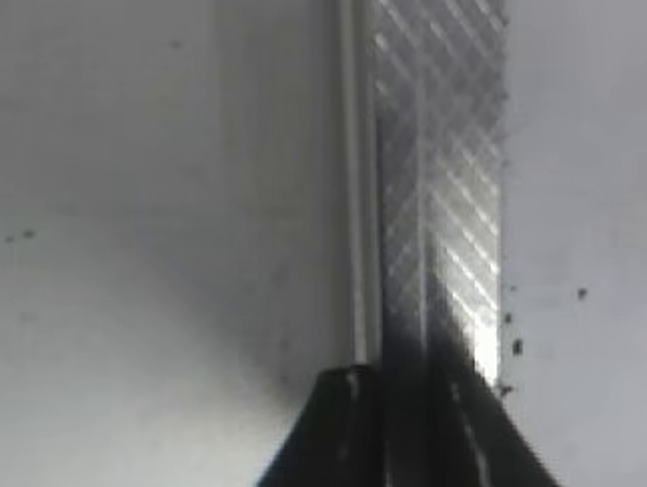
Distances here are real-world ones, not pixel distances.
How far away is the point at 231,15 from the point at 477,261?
0.038m

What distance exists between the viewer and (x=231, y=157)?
0.356ft

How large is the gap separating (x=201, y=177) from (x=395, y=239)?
2.2cm

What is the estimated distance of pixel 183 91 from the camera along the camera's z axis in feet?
0.344

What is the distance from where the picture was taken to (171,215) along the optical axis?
11.0 cm

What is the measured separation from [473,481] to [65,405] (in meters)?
0.050

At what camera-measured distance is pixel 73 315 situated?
0.112 meters

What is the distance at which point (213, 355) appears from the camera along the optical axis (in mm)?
117

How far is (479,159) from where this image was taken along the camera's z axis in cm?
10.6

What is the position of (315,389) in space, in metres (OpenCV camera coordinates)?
(-0.001, 0.016, 0.111)

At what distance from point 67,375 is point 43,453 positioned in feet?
0.033

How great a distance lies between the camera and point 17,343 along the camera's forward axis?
0.366ft

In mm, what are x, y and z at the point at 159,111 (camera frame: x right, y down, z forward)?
(-18, -14, 105)

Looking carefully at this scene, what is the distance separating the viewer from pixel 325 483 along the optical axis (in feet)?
0.298

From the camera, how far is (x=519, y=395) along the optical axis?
0.125m

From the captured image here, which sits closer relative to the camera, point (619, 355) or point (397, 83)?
point (397, 83)

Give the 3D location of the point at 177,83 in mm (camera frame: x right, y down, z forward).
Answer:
(-16, -17, 105)

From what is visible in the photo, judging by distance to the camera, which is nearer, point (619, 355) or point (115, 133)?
point (115, 133)

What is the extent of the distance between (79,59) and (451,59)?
3.8cm

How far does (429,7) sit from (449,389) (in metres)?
0.041
